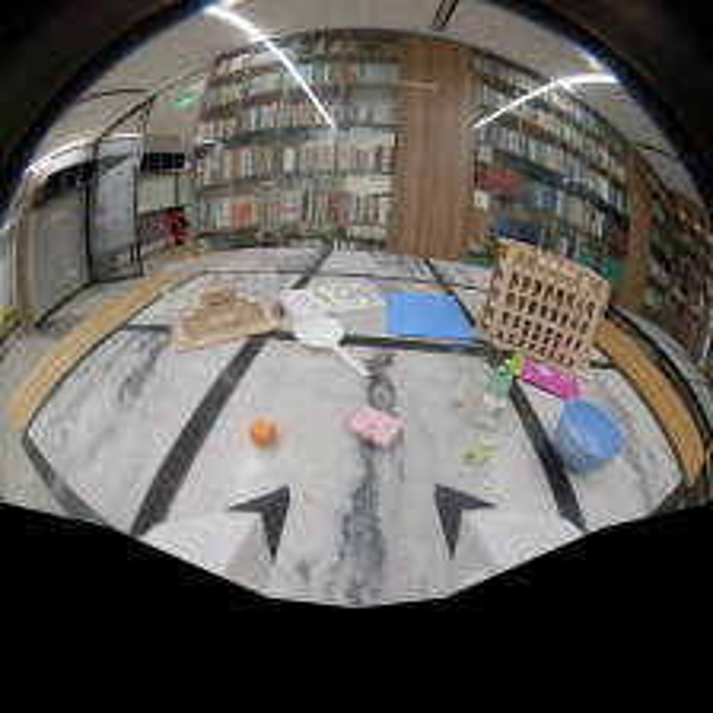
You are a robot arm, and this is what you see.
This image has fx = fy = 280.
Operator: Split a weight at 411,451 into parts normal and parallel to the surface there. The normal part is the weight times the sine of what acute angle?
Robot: 90 degrees
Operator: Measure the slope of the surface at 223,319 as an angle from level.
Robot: 85 degrees
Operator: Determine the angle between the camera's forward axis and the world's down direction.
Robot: 58 degrees
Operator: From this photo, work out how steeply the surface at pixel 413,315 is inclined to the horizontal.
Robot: 3 degrees
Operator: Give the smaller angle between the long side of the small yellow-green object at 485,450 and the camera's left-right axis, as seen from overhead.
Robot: 12 degrees
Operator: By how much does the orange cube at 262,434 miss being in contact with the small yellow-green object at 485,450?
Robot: 27.4 cm
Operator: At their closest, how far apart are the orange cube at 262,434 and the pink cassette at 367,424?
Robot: 10.7 cm
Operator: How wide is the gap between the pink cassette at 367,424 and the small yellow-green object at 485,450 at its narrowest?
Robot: 10.3 cm
